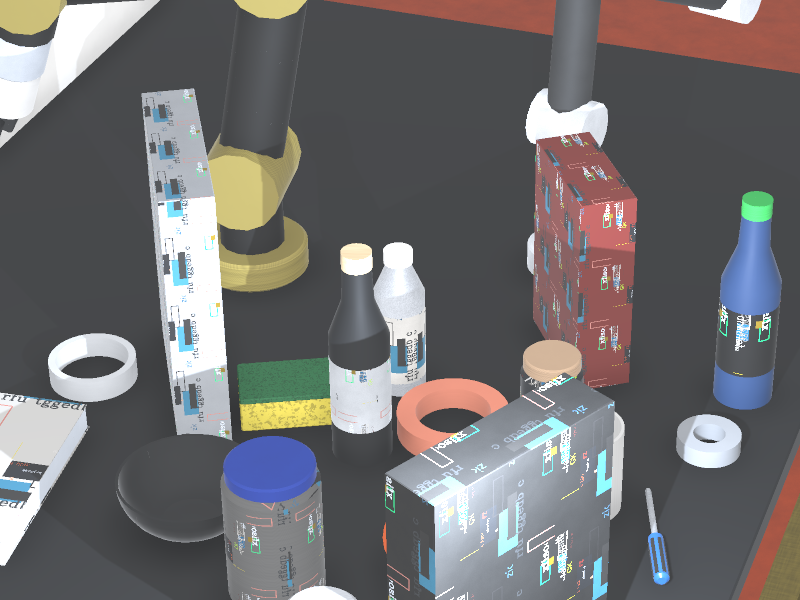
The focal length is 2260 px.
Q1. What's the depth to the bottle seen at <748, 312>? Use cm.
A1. ~224 centimeters

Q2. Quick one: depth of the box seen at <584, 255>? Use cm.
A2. ~224 centimeters

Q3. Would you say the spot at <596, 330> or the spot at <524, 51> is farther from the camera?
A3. the spot at <524, 51>

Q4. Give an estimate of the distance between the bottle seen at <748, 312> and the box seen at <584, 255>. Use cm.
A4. ~17 centimeters

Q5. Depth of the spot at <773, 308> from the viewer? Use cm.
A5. ~224 centimeters

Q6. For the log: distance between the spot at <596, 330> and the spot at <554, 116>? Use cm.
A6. ~26 centimeters

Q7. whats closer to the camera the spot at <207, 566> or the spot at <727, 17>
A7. the spot at <207, 566>

